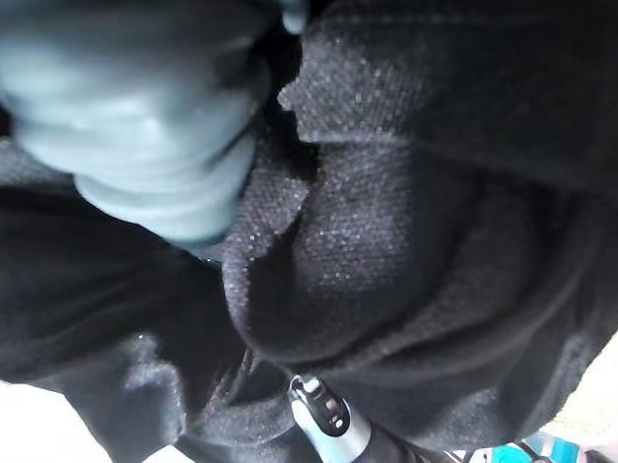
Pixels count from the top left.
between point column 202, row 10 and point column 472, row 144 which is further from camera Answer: point column 472, row 144
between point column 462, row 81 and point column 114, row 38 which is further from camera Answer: point column 462, row 81
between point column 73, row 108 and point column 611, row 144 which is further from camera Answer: point column 611, row 144
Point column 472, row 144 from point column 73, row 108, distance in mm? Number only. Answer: 68
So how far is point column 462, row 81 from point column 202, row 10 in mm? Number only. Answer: 50
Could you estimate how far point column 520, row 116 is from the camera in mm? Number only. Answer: 64
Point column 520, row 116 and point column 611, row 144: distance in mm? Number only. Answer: 20
